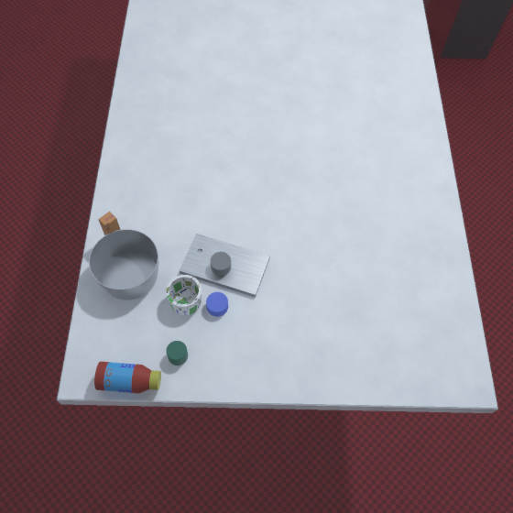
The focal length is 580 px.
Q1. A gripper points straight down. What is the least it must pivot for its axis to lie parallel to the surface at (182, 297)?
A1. 90°

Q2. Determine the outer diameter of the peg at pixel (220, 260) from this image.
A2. 36 mm

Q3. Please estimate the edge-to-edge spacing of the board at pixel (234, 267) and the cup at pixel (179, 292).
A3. 18 mm

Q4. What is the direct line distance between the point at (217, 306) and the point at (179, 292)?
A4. 79 mm

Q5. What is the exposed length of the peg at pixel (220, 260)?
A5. 23 mm

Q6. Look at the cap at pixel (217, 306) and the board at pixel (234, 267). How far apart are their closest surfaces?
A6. 19 mm

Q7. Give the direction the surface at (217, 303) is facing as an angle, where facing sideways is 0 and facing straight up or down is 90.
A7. 90°

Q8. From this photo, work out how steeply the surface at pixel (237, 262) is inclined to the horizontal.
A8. 0°

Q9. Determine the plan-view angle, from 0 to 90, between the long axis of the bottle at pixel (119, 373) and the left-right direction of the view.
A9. 4°

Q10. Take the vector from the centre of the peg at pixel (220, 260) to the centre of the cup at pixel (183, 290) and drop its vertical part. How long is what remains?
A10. 86 mm

